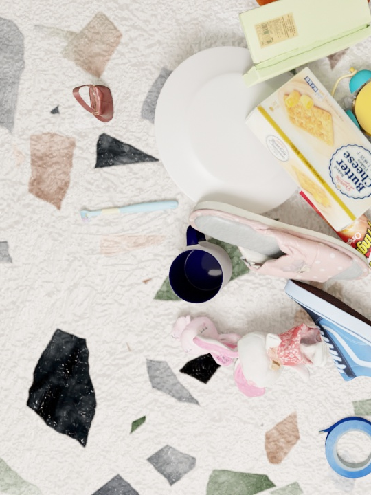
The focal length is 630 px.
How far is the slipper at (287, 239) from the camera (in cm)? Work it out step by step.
Opposite edges: (189, 219), (367, 274)
Actual size across the line of sight ≈ 26.6 cm
Size in the image = sqrt((367 - 189)^2 + (274 - 219)^2) = 186 px
Distance from the camera = focal length * actual size / size in the image = 630 * 26.6 / 186 = 90.1 cm
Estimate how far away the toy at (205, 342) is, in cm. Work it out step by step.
Opposite edges: (172, 330), (238, 354)
Actual size across the line of sight ≈ 10.9 cm
Size in the image = sqrt((238 - 172)^2 + (354 - 330)^2) = 70 px
Distance from the camera = focal length * actual size / size in the image = 630 * 10.9 / 70 = 98.1 cm
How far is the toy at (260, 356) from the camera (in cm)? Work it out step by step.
Opposite edges: (193, 343), (320, 331)
Actual size across the line of sight ≈ 18.7 cm
Size in the image = sqrt((320 - 193)^2 + (343 - 331)^2) = 128 px
Distance from the camera = focal length * actual size / size in the image = 630 * 18.7 / 128 = 92.0 cm
